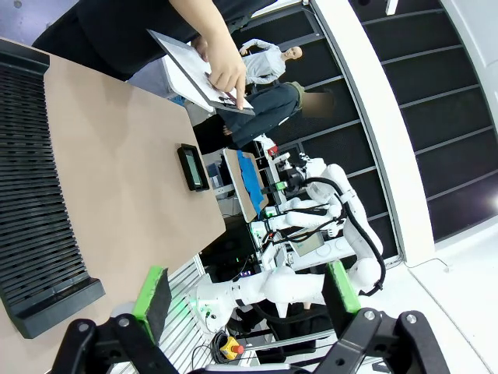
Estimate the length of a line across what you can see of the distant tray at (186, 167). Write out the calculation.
True size ≈ 18.9 cm
Edges: (185, 144), (200, 190)
Size in pixels = √((200 - 185)² + (190 - 144)²) = 48 px
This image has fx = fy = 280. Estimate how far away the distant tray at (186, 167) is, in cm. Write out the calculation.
Distance = focal length · true size / size in pixels = 280 · 18.9 / 48 = 110.2 cm
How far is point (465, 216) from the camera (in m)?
4.20
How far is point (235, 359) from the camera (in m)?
1.06
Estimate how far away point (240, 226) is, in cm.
212.9
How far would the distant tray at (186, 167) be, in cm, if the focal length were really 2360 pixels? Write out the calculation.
Distance = focal length · true size / size in pixels = 2360 · 18.9 / 48 = 929.2 cm
